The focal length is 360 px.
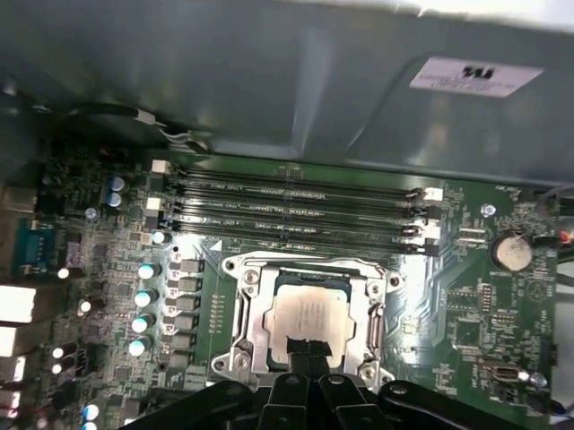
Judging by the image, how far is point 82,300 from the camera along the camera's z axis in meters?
0.193

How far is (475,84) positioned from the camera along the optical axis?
0.103 meters

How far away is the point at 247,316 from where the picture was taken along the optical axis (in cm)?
19.9

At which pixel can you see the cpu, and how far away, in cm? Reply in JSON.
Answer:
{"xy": [309, 317], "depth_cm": 19.7}

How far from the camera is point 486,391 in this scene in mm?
204

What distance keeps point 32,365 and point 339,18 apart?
224 millimetres

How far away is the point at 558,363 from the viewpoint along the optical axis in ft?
0.716

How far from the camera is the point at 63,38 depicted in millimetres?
106

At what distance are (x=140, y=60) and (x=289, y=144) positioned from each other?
0.295 feet

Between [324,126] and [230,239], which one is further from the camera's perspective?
[230,239]

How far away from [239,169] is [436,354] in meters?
0.157

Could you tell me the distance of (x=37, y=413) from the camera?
0.619ft

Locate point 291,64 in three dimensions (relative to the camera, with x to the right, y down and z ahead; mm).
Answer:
(2, -48, 108)

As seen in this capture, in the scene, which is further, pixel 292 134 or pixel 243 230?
pixel 243 230

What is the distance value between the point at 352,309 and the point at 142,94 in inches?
5.88

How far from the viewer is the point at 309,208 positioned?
0.207m

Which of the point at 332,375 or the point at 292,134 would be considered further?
the point at 292,134

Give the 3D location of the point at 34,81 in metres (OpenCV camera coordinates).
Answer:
(-0.096, -0.053, 0.134)
